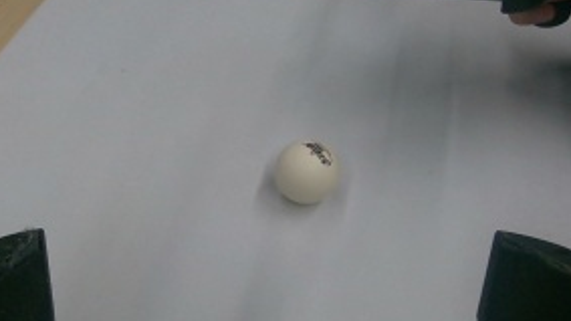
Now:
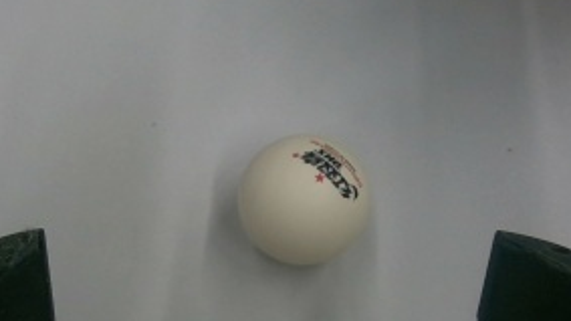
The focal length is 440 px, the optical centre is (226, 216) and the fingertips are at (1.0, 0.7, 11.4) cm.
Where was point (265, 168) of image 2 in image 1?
[288, 150]
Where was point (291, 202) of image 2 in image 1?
[299, 165]
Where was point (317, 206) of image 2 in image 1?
[311, 168]
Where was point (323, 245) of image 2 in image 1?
[312, 187]
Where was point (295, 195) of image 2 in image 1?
[301, 161]
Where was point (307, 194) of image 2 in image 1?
[306, 161]
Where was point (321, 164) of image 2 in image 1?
[313, 148]
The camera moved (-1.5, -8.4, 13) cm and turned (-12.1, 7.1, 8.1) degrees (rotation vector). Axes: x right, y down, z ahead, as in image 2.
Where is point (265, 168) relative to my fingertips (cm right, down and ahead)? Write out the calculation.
In image 1: (288, 150)
Lens distortion: small
Corrected for the turn = (288, 150) rotated by (12.1, -7.1, -8.1) degrees = (218, 47)
Disparity in y = 47 − 168 = -121 px
Pixels from centre = 47 − 216 = -169 px
Depth = (focal length × move down − pixels from centre × move ahead) ÷ disparity = (440 × (-8.4) − (-169) × 13) ÷ (-121) = (-3696 − (-2197)) ÷ (-121) = -1499 ÷ (-121) = 12.4 cm
Right of the camera = (x − centre x) × depth ÷ focal length = (265 − 226) × 12.4 ÷ 440 = 1.1 cm
Down from the camera = (y − centre y) × depth ÷ focal length = (168 − 216) × 12.4 ÷ 440 = -1.4 cm
From the fingertips = (right, down, depth) − fingertips = (1.1, -1.4, 12.4) − (1.0, 0.7, 11.4) = (0.1, -2.1, 1.0) cm
If I closed now, would that point be between the fingertips? no
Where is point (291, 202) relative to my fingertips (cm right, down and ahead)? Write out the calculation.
In image 1: (299, 165)
Lens distortion: small
Corrected for the turn = (299, 165) rotated by (12.1, -7.1, -8.1) degrees = (231, 62)
Disparity in y = 62 − 202 = -140 px
Pixels from centre = 62 − 216 = -154 px
Depth = (focal length × move down − pixels from centre × move ahead) ÷ disparity = (440 × (-8.4) − (-154) × 13) ÷ (-140) = (-3696 − (-2002)) ÷ (-140) = -1694 ÷ (-140) = 12.1 cm
Right of the camera = (x − centre x) × depth ÷ focal length = (291 − 226) × 12.1 ÷ 440 = 1.8 cm
Down from the camera = (y − centre y) × depth ÷ focal length = (202 − 216) × 12.1 ÷ 440 = -0.4 cm
From the fingertips = (right, down, depth) − fingertips = (1.8, -0.4, 12.1) − (1.0, 0.7, 11.4) = (0.8, -1.1, 0.7) cm
If I closed now, would that point be between the fingertips? maybe
